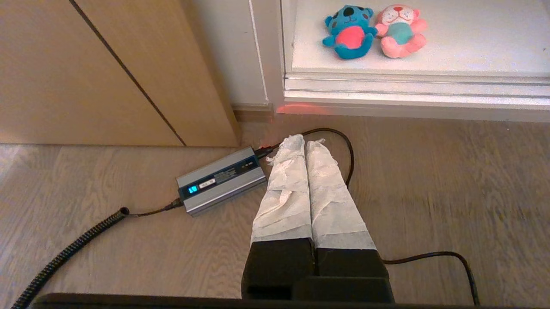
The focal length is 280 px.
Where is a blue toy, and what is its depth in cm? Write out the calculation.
Position in the image: (352, 35)
Edge pixels: (328, 29), (375, 35)
Size in the image = sqrt((375 - 328)^2 + (35 - 29)^2) = 47 px
Actual size ≈ 14.6 cm
Distance from the camera = focal length * actual size / size in the image = 280 * 14.6 / 47 = 87.0 cm
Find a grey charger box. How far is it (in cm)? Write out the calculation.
Position in the image: (230, 176)
Edge pixels: (181, 199), (258, 163)
Size in the image = sqrt((258 - 181)^2 + (199 - 163)^2) = 85 px
Actual size ≈ 22.5 cm
Distance from the camera = focal length * actual size / size in the image = 280 * 22.5 / 85 = 74.1 cm
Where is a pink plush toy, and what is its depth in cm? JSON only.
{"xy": [401, 25], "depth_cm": 80.0}
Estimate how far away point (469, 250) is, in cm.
67.8
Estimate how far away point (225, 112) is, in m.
0.665
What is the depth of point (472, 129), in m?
0.817
